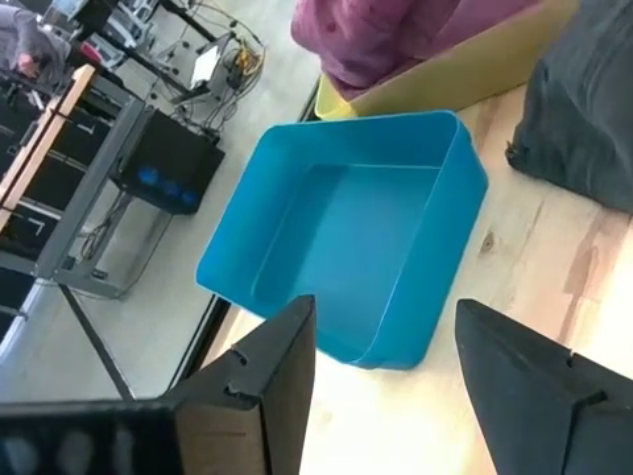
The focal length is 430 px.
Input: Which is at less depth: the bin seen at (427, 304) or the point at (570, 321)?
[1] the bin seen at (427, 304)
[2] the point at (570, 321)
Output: 2
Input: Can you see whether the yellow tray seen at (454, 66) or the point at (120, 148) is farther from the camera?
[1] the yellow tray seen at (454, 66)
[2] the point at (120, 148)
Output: 2
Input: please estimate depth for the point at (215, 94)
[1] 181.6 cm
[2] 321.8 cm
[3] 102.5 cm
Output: 2
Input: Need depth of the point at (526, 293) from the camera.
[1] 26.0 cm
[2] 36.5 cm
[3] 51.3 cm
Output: 1
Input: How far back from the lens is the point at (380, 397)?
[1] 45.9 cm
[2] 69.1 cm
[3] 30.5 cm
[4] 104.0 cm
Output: 3
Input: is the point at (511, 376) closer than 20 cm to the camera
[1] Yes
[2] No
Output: 1
